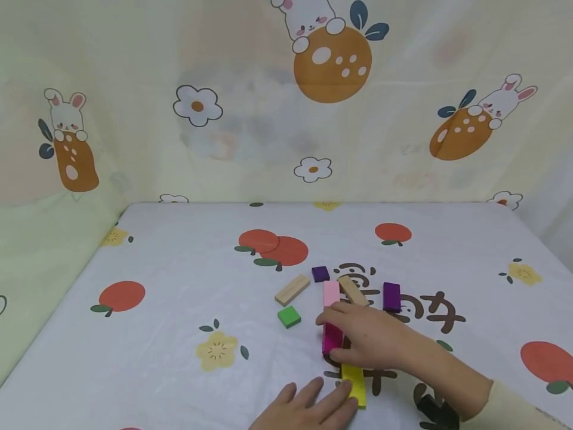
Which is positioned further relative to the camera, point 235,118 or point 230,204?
point 230,204

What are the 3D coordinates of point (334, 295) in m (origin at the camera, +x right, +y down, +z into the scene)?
(0.090, 0.165, 0.544)

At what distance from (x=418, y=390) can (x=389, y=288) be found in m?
0.183

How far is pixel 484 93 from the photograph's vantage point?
57.2 centimetres

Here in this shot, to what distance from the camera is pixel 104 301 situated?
1.803 feet

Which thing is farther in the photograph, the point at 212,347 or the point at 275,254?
the point at 275,254

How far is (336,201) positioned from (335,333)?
16.61 inches

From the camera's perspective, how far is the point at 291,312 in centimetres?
51.3

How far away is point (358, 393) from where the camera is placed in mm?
411

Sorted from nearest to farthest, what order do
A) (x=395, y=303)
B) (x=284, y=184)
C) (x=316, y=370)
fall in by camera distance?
(x=316, y=370) < (x=395, y=303) < (x=284, y=184)

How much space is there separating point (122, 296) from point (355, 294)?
44.0 centimetres

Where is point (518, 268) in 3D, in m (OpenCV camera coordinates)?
(0.479, 0.122, 0.604)

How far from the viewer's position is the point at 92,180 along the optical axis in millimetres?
606

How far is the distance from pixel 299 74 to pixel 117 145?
16.39 inches

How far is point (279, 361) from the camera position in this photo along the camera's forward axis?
0.459 meters

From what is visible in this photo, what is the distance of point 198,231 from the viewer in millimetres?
705

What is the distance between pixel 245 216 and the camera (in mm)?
750

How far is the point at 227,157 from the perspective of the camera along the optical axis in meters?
0.662

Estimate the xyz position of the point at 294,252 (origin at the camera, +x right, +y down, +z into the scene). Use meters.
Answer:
(0.017, 0.090, 0.644)

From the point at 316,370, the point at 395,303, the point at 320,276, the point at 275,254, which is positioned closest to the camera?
the point at 316,370

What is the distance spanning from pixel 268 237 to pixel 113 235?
1.171 feet

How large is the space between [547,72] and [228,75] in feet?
1.913
